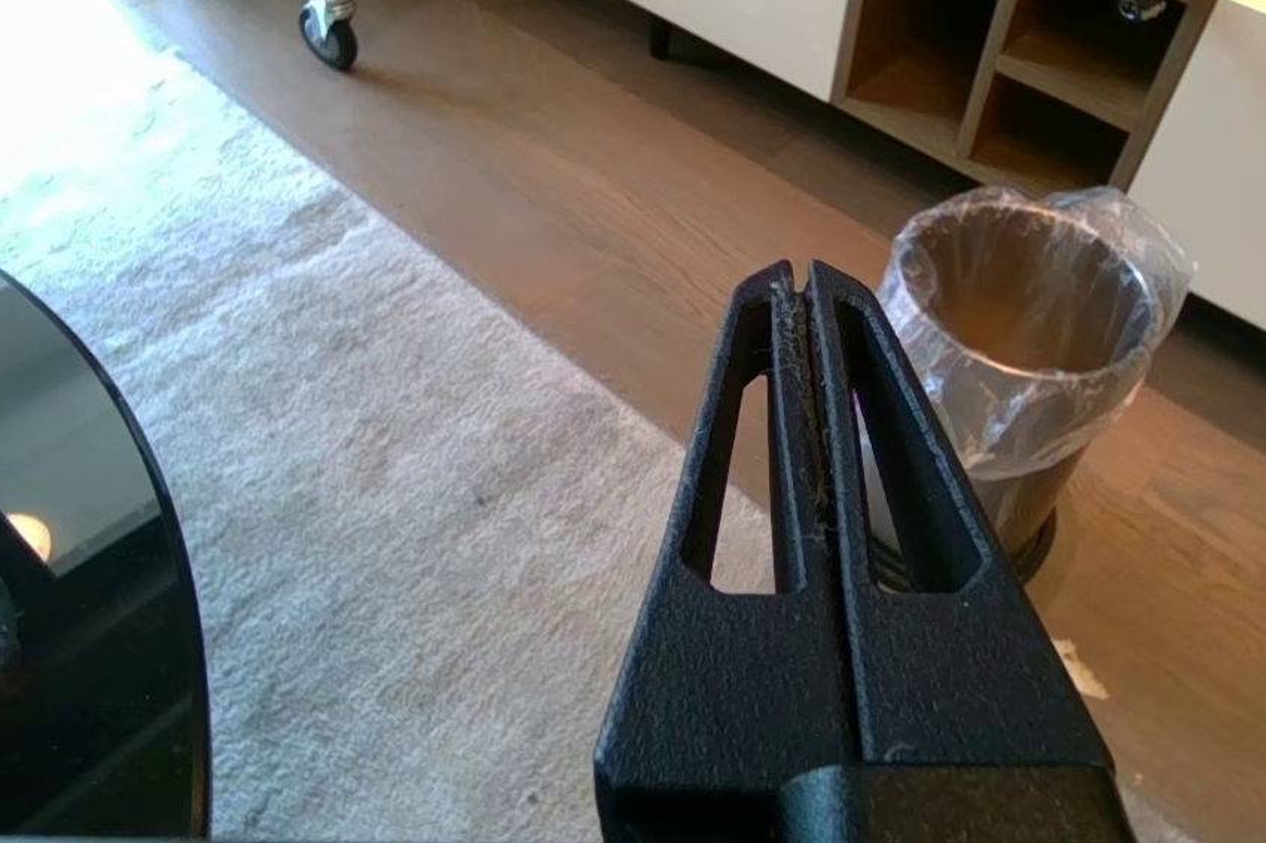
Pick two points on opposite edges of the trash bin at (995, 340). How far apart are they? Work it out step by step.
Actual size ≈ 19.6 cm
Opposite edges: (884, 277), (1121, 413)
Apparent size = √((1121 − 884)² + (413 − 277)²) = 273 px
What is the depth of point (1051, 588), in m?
0.916
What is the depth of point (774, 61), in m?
1.293
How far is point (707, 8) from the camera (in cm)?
132.1
